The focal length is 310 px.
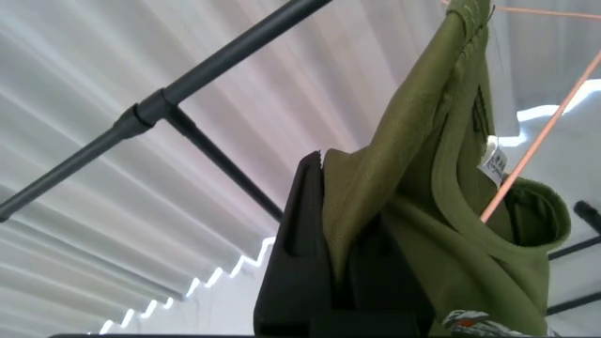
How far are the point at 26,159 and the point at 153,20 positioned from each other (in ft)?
2.177

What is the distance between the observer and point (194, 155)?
1152 millimetres

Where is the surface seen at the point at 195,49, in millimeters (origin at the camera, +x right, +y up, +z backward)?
(-297, 355, -890)

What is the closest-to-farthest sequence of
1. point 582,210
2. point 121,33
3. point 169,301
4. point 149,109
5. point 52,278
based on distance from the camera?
point 149,109, point 121,33, point 582,210, point 52,278, point 169,301

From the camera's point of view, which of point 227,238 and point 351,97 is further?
point 227,238

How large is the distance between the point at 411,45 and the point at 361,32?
187 millimetres

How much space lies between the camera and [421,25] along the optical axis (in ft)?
3.147

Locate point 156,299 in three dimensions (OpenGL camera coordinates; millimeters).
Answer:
(-808, -740, -1734)

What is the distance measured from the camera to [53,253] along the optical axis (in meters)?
1.354

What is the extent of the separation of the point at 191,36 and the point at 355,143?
0.714 meters

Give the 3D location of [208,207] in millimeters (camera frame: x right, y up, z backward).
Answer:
(-393, -167, -1341)

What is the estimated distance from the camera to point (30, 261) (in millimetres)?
1360

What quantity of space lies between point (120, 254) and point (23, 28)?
102.8 centimetres

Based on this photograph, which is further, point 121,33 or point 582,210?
point 582,210

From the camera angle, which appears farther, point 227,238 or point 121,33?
point 227,238

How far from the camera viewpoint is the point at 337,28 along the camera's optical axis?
3.075 feet

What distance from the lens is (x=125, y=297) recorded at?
168.4cm

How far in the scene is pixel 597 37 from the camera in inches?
41.92

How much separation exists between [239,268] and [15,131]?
1.117 m

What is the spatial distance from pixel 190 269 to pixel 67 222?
0.615 metres

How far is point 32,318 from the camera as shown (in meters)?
1.665

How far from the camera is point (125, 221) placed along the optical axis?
1293 millimetres

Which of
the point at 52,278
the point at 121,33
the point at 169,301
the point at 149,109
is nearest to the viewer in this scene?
the point at 149,109
